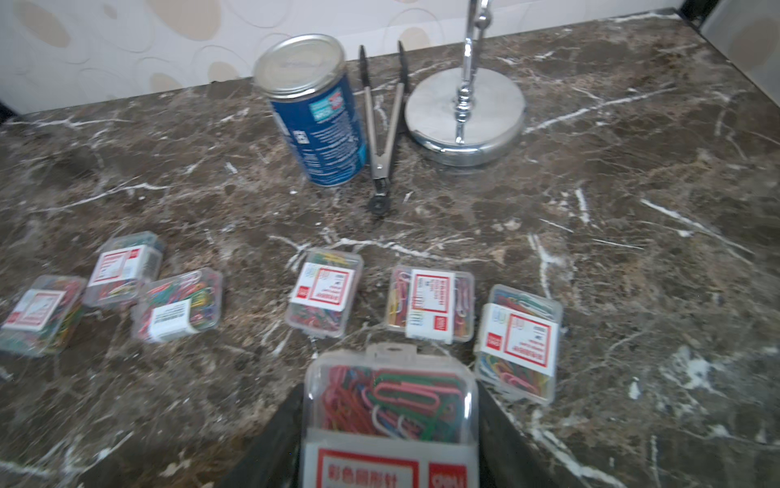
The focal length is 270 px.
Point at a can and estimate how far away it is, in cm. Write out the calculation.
Location: (302, 78)
Edge pixels: (274, 120), (354, 102)
Apparent size = √((354 − 274)² + (120 − 102)²) = 82 px
Actual size ≈ 7.6 cm
Depth = focal length × actual size / apparent size = 270 × 7.6 / 82 = 25.0 cm
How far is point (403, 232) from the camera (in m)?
0.282
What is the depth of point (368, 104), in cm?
34.6
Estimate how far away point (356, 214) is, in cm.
29.9
